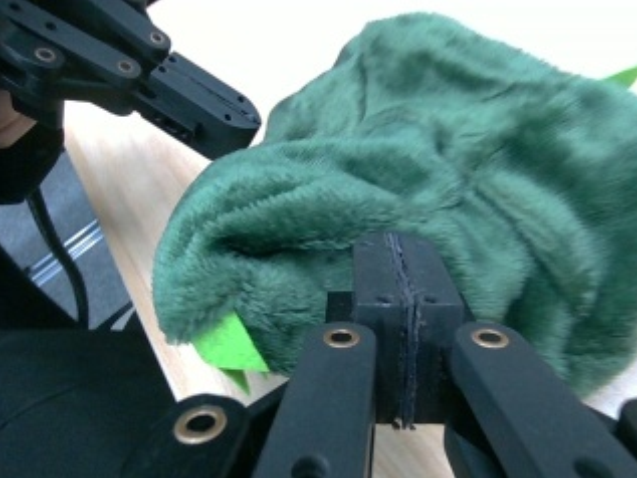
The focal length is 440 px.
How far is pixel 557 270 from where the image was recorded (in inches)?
4.60

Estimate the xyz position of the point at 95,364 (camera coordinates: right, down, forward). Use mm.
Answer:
(-108, 61, 221)

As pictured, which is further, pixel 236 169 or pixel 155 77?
pixel 155 77

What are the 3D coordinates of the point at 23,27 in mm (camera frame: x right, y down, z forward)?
(-92, -66, 143)

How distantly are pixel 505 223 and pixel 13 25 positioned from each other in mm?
163

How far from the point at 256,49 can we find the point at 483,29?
0.164m

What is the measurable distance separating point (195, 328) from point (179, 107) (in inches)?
3.55

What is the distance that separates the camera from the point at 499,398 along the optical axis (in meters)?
0.054

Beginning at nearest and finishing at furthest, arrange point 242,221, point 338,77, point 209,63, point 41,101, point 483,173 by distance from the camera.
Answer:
point 242,221 < point 483,173 < point 41,101 < point 338,77 < point 209,63

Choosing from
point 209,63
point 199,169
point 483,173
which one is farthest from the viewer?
point 209,63

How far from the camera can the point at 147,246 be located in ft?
0.814

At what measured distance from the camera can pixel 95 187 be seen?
0.300 meters

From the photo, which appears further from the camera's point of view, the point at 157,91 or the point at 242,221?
the point at 157,91

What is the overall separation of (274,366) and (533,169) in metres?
0.094

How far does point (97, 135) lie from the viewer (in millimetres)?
338

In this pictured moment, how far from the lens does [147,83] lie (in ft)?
0.526

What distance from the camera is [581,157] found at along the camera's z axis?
0.118 m

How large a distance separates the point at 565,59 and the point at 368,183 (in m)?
0.164

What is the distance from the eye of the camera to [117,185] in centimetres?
29.1

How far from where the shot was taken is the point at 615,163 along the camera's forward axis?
0.374ft

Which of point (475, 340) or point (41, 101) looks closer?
point (475, 340)

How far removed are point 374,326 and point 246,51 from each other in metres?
0.307

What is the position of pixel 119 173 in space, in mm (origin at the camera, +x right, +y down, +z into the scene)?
(-131, -43, 299)
